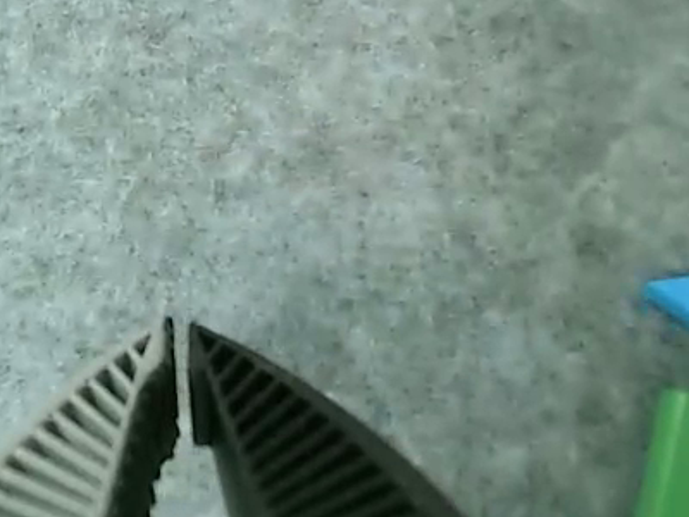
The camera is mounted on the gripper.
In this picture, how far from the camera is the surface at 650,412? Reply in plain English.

From where the picture was taken, the surface at 650,412 is about 15.0 cm away.

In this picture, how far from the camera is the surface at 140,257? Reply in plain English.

From where the picture was taken, the surface at 140,257 is about 15.9 cm away.

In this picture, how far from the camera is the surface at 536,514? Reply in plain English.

From where the picture was taken, the surface at 536,514 is about 14.8 cm away.

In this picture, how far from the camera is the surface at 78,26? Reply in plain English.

From where the picture was taken, the surface at 78,26 is about 17.0 cm away.

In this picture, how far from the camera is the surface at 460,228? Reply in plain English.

From where the picture was taken, the surface at 460,228 is about 15.8 cm away.

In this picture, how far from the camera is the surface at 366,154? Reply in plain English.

From where the picture was taken, the surface at 366,154 is about 16.1 cm away.

